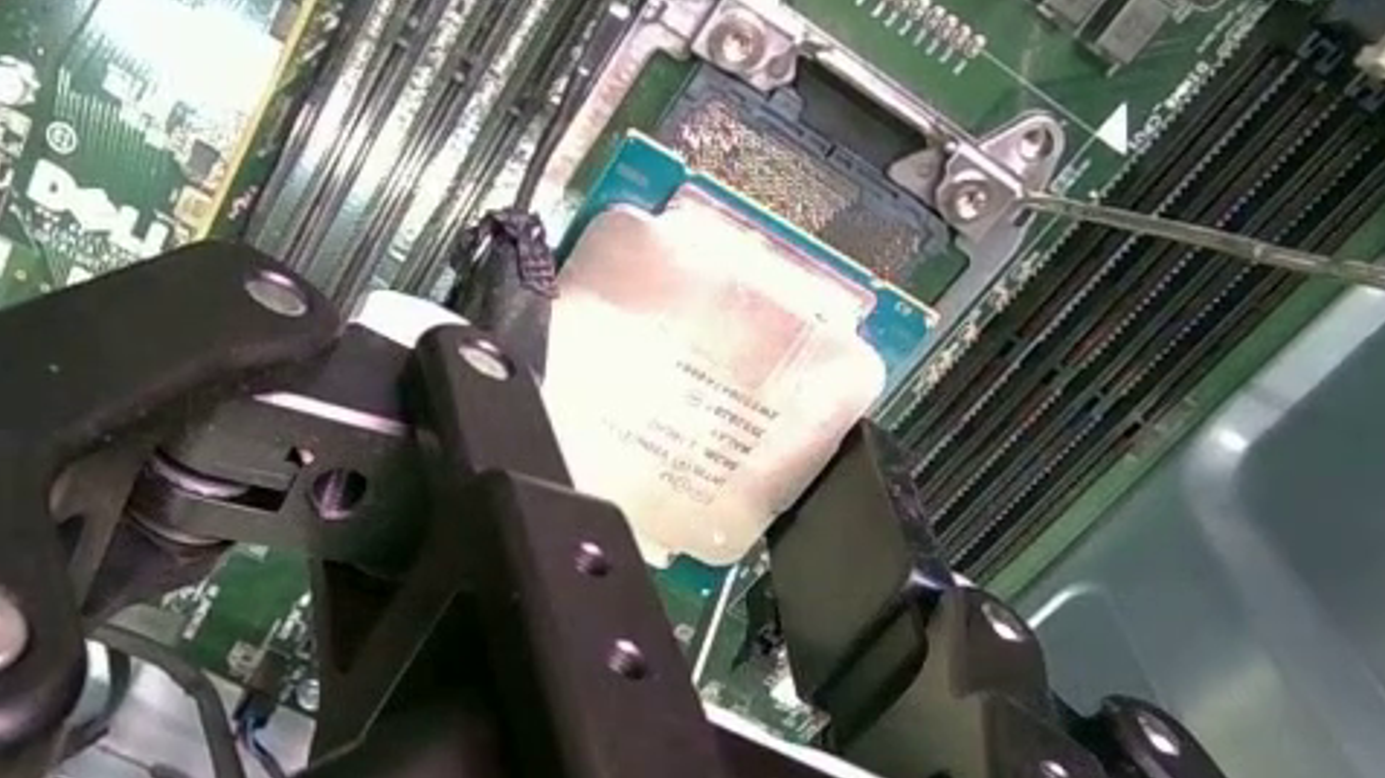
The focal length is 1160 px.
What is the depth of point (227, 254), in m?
0.11
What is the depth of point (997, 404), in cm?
21.2
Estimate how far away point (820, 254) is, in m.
0.15
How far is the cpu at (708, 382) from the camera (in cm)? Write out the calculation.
Actual size ~ 4.3 cm
Edges: (559, 293), (830, 456)
Size in pixels = sqrt((830 - 559)**2 + (456 - 293)**2) = 316 px
Depth = focal length * actual size / size in pixels = 1160 * 4.3 / 316 = 15.8 cm
